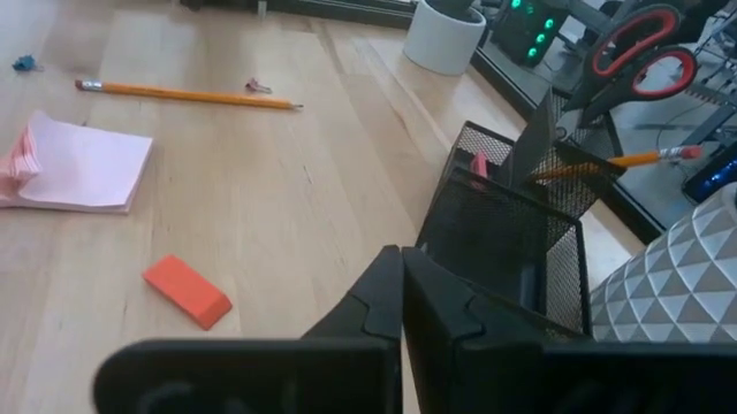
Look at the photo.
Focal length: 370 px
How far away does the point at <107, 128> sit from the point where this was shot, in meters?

0.290

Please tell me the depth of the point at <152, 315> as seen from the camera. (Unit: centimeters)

20.2

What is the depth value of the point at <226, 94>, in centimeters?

35.1

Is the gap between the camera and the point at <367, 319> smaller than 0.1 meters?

Yep

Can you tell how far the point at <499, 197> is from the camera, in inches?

11.2

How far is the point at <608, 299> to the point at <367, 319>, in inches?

9.7

